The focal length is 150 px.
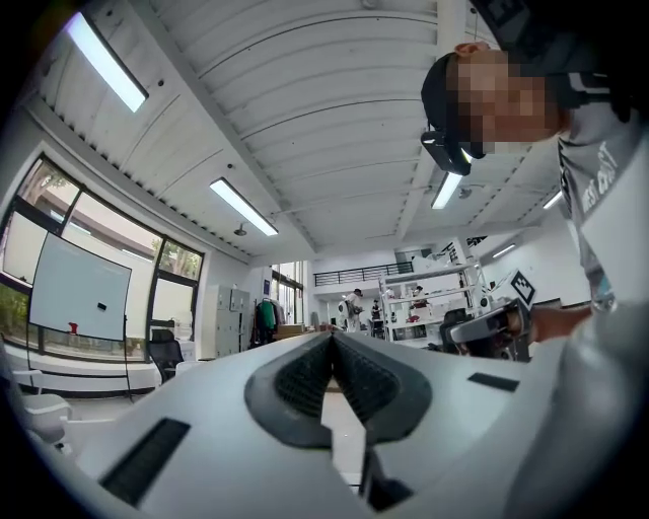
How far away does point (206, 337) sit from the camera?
212.3cm

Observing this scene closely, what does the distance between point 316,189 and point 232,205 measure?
108.3 centimetres

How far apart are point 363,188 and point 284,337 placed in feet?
11.957

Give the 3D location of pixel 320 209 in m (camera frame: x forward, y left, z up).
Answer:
(2.397, 0.114, 0.810)

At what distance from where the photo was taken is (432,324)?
2.390m

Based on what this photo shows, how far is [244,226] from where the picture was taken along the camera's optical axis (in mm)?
2618

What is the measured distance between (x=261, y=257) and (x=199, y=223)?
1778 mm

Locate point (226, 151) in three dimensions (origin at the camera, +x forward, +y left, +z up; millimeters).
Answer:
(1106, 945, 1011)

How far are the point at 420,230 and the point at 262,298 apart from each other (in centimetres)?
456.6

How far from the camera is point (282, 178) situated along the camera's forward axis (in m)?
1.748

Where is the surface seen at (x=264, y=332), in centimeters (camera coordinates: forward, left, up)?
(346.3, 159.0, -182.8)

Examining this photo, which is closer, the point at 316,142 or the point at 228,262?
the point at 316,142

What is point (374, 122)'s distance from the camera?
1136mm

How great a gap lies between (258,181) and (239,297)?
2.392m

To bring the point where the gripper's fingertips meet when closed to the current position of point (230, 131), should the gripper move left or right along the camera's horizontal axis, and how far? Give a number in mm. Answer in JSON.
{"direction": "left", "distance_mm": 896}

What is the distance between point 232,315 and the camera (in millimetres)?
2599

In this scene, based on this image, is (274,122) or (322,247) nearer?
(274,122)

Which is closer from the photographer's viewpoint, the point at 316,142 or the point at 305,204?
the point at 316,142

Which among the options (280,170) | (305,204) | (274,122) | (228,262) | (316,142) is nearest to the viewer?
(274,122)

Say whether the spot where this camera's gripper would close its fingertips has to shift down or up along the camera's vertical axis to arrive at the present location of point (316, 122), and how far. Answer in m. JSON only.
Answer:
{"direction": "up", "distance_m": 1.321}

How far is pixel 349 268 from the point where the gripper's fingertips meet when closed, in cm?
628.4

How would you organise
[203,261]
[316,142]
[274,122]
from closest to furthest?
[274,122], [316,142], [203,261]

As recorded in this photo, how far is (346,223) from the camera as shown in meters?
2.825

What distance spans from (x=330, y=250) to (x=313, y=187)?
181.2cm

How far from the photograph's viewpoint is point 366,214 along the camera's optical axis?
2576 millimetres

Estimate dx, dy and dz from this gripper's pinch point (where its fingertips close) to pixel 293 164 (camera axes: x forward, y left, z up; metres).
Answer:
(1.461, 0.401, 1.139)

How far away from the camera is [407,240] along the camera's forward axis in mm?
3215
